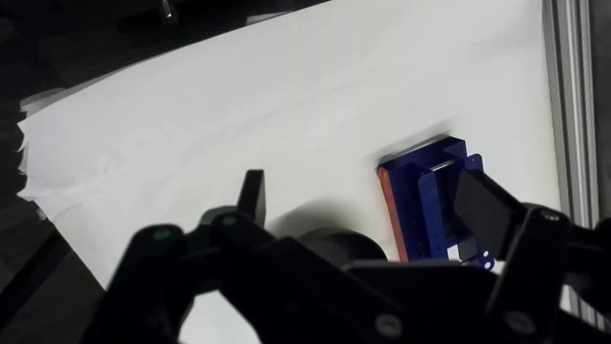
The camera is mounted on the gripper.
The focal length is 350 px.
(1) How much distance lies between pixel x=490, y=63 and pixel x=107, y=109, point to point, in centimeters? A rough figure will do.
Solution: 51 cm
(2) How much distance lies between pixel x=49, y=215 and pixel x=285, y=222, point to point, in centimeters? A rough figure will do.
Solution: 28 cm
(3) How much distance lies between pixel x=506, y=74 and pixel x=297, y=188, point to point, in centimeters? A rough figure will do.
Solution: 36 cm
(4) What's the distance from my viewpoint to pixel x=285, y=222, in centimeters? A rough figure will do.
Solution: 49 cm
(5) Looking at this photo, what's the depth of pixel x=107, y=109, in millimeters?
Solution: 399 mm
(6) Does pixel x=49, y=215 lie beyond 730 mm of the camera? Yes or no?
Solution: No
